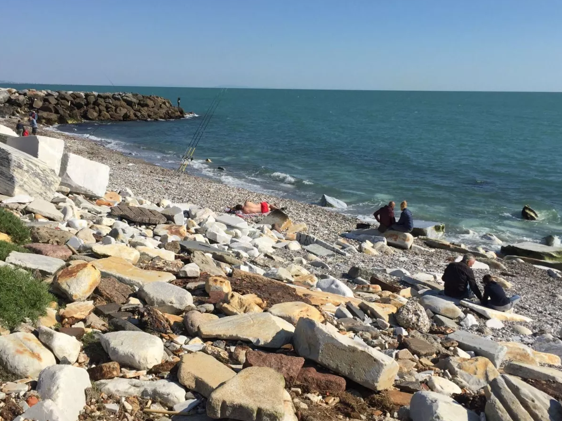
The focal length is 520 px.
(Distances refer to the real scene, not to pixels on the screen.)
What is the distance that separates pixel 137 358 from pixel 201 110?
7244 centimetres

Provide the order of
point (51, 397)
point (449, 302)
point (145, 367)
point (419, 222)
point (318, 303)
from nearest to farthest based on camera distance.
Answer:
1. point (51, 397)
2. point (145, 367)
3. point (318, 303)
4. point (449, 302)
5. point (419, 222)

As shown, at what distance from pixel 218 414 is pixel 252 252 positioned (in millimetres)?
6110

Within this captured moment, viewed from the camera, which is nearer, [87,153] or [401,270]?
[401,270]

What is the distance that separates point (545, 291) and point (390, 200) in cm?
1007

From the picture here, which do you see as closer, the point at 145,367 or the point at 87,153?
the point at 145,367

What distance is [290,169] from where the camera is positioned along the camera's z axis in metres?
26.8

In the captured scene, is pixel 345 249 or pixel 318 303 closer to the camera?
pixel 318 303

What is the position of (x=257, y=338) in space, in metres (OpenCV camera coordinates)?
(-0.22, 1.21, 4.90)

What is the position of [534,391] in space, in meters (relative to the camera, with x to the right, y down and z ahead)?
(1.94, 1.39, 3.98)

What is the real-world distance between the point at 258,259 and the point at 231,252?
52 centimetres

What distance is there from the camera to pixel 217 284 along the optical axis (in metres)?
6.03

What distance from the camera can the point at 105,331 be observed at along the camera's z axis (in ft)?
16.3

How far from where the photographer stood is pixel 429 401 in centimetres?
382

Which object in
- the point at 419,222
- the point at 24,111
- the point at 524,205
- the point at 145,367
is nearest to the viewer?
the point at 145,367

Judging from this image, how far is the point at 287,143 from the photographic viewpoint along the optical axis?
37.3 metres

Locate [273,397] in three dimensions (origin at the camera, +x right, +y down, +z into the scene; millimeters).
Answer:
(-52, 1348, 3733)

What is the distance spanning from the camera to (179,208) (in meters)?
11.6

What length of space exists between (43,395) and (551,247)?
14.0 meters

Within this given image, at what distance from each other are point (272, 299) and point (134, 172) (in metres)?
15.3

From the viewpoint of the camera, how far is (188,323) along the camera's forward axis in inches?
200

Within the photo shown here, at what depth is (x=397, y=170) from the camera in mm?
27505

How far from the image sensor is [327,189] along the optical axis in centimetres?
2205
